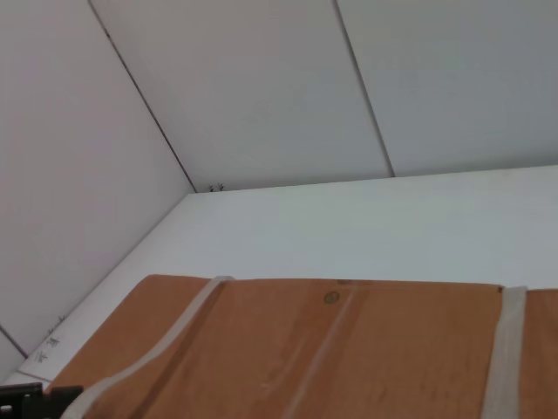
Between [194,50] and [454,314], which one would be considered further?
[194,50]

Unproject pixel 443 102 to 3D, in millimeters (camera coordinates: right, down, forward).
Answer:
(200, -136, 669)

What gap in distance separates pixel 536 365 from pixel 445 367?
0.226ft

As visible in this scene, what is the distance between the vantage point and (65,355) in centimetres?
76.2

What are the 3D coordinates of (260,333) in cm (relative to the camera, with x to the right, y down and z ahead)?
(-2.7, 13.3, 57.1)

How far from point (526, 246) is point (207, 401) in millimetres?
359

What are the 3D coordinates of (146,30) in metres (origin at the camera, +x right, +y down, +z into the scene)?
(-0.227, -0.295, 0.875)

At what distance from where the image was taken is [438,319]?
490mm

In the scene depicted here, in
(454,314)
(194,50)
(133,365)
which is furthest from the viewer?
(194,50)

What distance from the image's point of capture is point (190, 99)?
92.3 cm

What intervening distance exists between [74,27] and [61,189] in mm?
271

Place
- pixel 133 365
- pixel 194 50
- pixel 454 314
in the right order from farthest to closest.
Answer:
1. pixel 194 50
2. pixel 133 365
3. pixel 454 314

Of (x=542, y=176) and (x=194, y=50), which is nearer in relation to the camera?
(x=542, y=176)

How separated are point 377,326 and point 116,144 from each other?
24.97 inches

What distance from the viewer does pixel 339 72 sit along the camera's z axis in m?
0.72

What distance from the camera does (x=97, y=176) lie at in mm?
924

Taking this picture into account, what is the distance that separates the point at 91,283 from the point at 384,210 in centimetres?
52.3

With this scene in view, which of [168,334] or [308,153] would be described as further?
[308,153]

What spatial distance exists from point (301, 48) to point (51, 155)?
0.44m

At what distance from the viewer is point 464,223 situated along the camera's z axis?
0.63 metres

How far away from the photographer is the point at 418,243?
2.074 feet

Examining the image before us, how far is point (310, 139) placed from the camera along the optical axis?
82.6 cm

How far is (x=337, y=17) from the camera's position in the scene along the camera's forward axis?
0.67 metres
